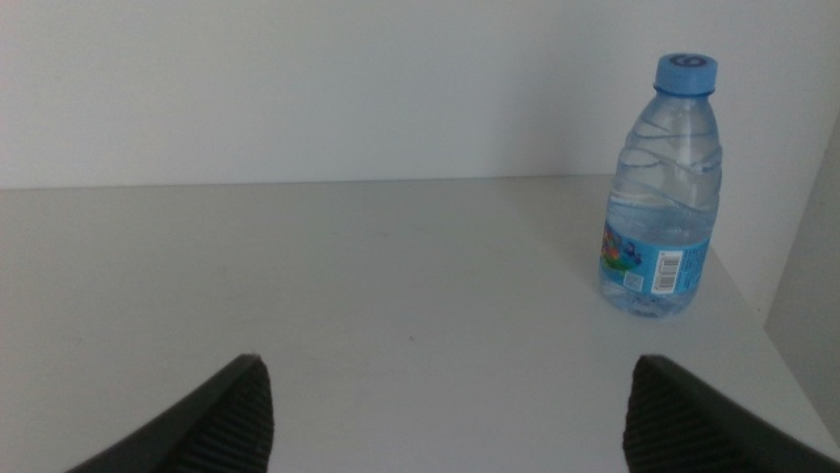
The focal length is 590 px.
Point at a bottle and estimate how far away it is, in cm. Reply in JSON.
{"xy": [663, 197], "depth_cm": 35.5}
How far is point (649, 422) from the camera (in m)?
0.108
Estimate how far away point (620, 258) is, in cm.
38.8
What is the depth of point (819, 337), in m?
0.551
